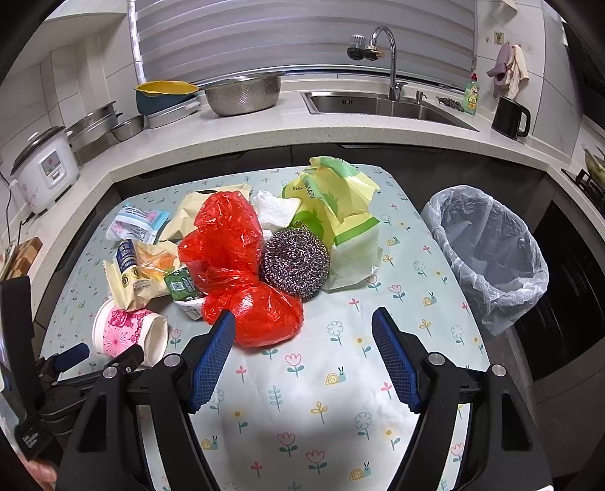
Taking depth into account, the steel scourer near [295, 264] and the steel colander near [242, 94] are 56.0 centimeters apart.
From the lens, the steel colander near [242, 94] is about 52.4 centimeters away.
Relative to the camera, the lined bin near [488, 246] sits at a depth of 39.9 centimeters.
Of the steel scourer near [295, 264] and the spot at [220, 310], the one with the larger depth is the steel scourer near [295, 264].
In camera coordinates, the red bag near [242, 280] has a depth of 19.5 centimeters.
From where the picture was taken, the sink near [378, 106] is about 81.2 centimeters away.
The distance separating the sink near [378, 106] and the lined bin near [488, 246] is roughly 73.9 centimeters.
